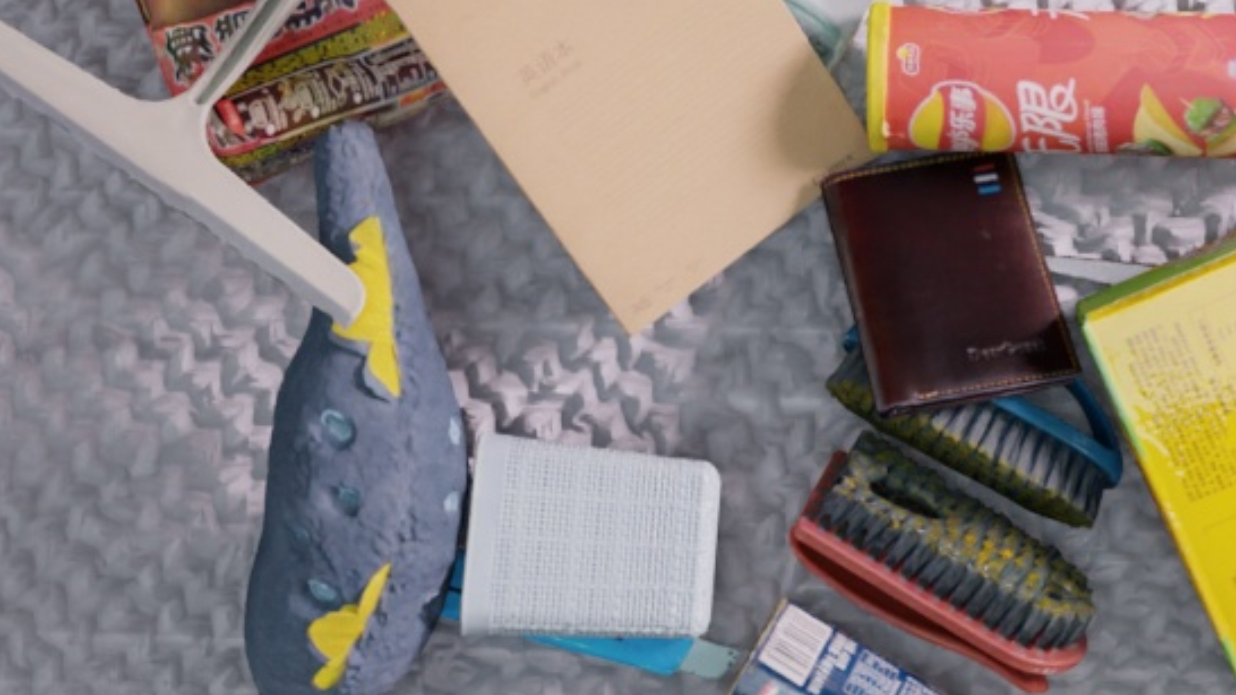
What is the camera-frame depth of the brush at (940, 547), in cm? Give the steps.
Edges: (814, 483), (1085, 654)
Physical size across the line of sight ≈ 14.9 cm
Apparent size = √((1085 − 814)² + (654 − 483)²) = 320 px
Focal length ≈ 2080 px
Depth = focal length × physical size / apparent size = 2080 × 14.9 / 320 = 96.8 cm
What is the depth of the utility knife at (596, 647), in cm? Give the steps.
Edges: (444, 591), (724, 673)
Physical size across the line of sight ≈ 14.1 cm
Apparent size = √((724 − 444)² + (673 − 591)²) = 292 px
Depth = focal length × physical size / apparent size = 2080 × 14.1 / 292 = 100.4 cm
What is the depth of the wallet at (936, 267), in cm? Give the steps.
Edges: (919, 157), (981, 400)
Physical size across the line of sight ≈ 11.6 cm
Apparent size = √((981 − 919)² + (400 − 157)²) = 251 px
Depth = focal length × physical size / apparent size = 2080 × 11.6 / 251 = 96.1 cm
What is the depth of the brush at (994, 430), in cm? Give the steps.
Edges: (844, 340), (1120, 479)
Physical size across the line of sight ≈ 14.5 cm
Apparent size = √((1120 − 844)² + (479 − 340)²) = 309 px
Depth = focal length × physical size / apparent size = 2080 × 14.5 / 309 = 97.6 cm
